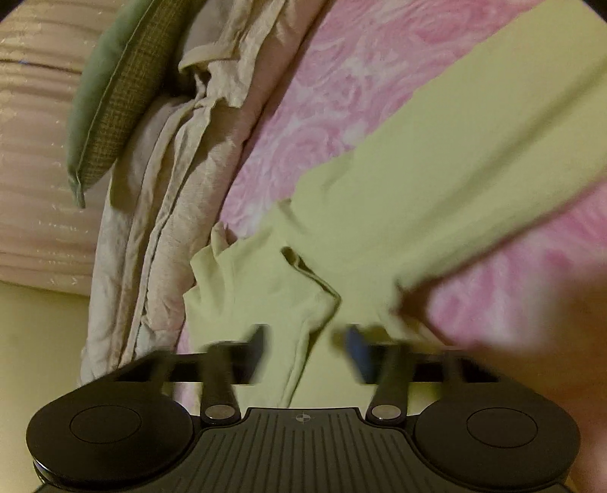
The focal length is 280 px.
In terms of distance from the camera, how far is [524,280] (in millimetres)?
102

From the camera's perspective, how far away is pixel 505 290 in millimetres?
109

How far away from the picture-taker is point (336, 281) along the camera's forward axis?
0.166 meters

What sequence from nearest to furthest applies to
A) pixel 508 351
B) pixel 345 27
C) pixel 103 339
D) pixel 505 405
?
1. pixel 505 405
2. pixel 508 351
3. pixel 345 27
4. pixel 103 339

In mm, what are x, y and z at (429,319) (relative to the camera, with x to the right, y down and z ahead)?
(77, 33, 138)

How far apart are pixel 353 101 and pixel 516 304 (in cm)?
19.2

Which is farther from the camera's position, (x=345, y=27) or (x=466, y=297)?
(x=345, y=27)

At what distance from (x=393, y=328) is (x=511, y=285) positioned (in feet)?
0.218

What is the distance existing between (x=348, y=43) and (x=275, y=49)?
0.078 metres

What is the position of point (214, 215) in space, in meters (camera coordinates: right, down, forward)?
(-0.104, -0.061, 0.375)

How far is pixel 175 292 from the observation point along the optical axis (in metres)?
0.431

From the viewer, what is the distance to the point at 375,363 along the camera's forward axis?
0.308 feet

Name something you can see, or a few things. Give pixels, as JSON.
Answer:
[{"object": "quilt", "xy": [171, 190]}, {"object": "garment", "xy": [417, 182]}, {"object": "cushion", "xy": [110, 106]}]

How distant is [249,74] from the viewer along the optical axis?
256mm

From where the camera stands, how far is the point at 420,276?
0.140 metres

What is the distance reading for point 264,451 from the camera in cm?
4.6

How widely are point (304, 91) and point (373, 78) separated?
0.283 ft
